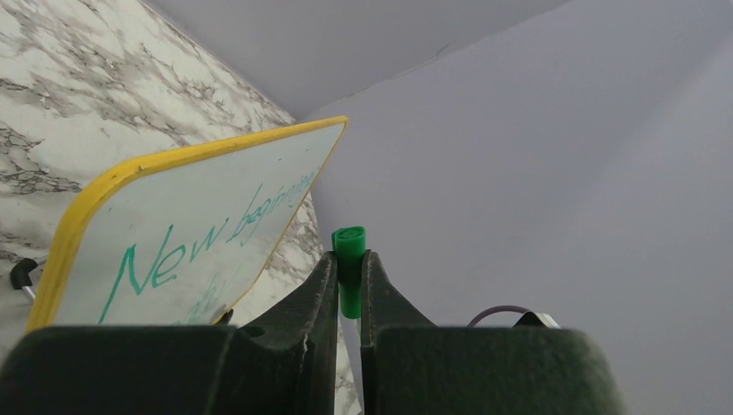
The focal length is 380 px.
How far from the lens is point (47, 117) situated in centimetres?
36.4

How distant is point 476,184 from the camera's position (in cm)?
82.8

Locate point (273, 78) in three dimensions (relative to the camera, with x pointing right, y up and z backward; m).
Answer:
(-0.204, 0.282, -0.827)

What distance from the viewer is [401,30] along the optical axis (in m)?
0.793

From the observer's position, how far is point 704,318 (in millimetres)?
654

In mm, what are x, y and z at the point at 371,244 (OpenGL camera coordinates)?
(12, -87, -887)

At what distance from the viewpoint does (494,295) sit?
0.779 metres

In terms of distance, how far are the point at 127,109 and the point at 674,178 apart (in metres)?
0.917

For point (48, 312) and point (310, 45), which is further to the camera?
point (310, 45)

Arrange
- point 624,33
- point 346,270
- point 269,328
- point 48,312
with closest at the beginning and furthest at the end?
1. point 269,328
2. point 346,270
3. point 48,312
4. point 624,33

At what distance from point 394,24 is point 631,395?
2.760ft

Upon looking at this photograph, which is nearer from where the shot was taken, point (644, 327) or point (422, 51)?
point (644, 327)

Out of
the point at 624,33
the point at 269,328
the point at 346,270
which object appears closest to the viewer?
the point at 269,328

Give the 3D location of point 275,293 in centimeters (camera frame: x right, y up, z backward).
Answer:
(-15.4, -14.5, -63.4)

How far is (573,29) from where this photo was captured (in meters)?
0.809

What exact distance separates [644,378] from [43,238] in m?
0.905

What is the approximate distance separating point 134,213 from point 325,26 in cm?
67.7

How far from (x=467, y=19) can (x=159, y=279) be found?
819 mm

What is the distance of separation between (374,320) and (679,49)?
37.93 inches

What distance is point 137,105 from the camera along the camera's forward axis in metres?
0.481

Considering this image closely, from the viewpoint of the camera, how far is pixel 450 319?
0.800 metres

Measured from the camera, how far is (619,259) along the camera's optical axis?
712 mm
